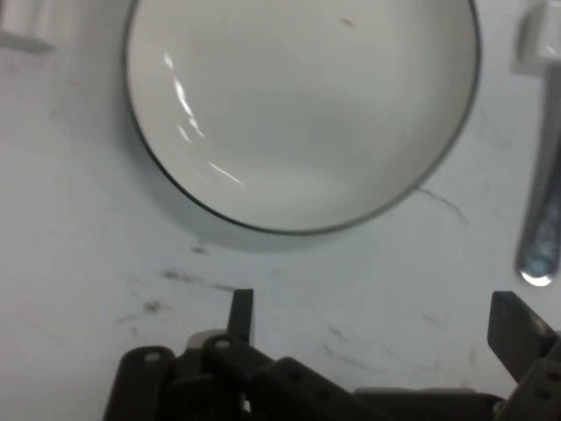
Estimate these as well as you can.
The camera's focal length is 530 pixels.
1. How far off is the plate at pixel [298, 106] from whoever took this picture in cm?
29.4
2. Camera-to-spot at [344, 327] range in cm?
30.0
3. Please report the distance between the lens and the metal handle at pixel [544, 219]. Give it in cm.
29.1
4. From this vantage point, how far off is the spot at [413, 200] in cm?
29.6
